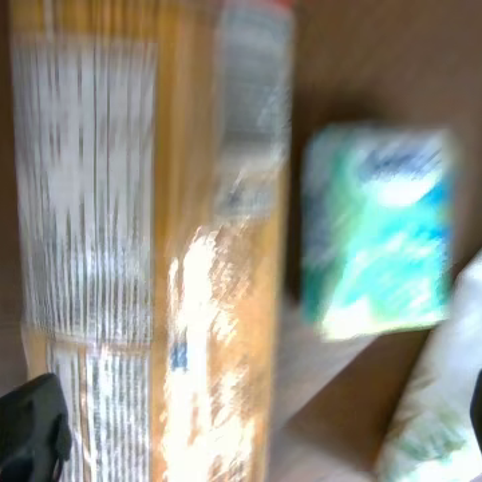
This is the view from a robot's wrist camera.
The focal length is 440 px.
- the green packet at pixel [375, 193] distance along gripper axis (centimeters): 5.6
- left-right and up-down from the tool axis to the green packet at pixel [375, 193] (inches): right: 1.3, up: 1.1
